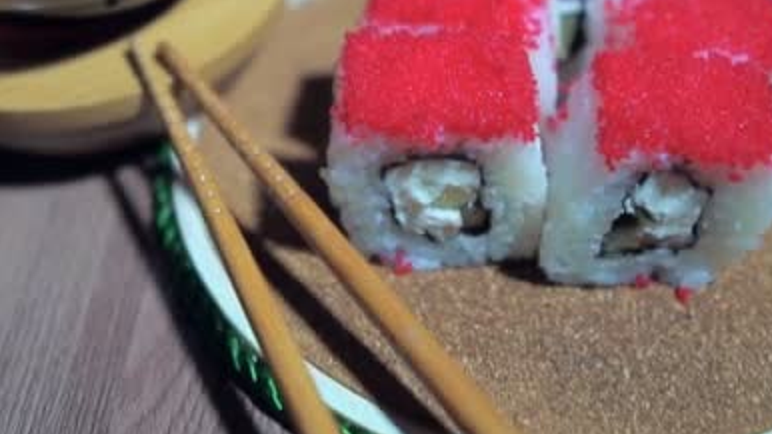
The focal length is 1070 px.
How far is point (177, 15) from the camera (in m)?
0.222
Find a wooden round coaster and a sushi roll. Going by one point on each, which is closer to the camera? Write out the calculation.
Wooden round coaster: pixel (75, 55), depth: about 21.6 cm
Sushi roll: pixel (663, 171), depth: about 17.8 cm
Compare the depths: 17.8 < 21.6
Answer: sushi roll
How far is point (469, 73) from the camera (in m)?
0.183
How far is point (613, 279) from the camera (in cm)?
19.5
